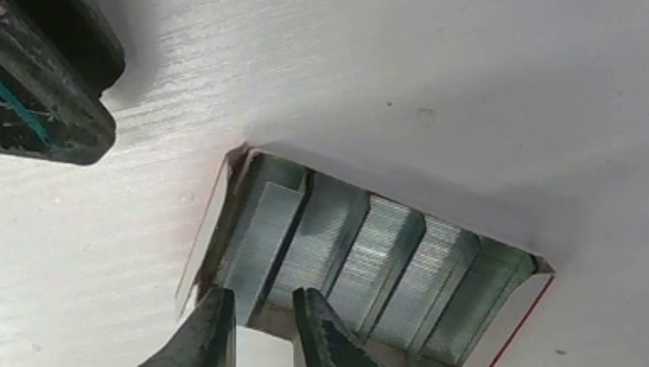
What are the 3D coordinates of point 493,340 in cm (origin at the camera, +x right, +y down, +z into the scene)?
(3.7, 3.5, 16.3)

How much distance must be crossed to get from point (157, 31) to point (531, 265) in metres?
0.09

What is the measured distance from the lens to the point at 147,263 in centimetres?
16.8

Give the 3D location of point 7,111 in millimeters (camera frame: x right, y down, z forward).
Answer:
(-52, -12, 116)

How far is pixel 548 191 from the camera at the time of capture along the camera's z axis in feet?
0.52

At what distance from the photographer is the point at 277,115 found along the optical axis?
151mm

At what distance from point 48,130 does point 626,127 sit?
0.11m

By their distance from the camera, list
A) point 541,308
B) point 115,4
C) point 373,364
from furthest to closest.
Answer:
point 541,308 → point 115,4 → point 373,364

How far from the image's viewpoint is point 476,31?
0.14 m

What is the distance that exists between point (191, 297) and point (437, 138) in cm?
6.6

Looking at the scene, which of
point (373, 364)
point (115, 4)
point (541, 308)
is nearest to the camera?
point (373, 364)

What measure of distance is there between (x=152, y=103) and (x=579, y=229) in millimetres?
95

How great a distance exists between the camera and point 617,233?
0.16 m

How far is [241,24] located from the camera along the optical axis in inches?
5.62

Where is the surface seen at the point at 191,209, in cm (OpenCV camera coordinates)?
(-3.0, 0.6, 16.1)

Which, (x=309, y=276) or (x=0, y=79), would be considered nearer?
(x=0, y=79)

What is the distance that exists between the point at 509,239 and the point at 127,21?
93 millimetres

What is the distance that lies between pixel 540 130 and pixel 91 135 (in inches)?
3.47

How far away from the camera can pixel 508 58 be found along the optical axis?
0.14 metres

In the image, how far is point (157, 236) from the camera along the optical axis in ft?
0.54

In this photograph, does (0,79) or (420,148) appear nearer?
(0,79)

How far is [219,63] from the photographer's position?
146 mm

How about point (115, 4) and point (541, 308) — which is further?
point (541, 308)
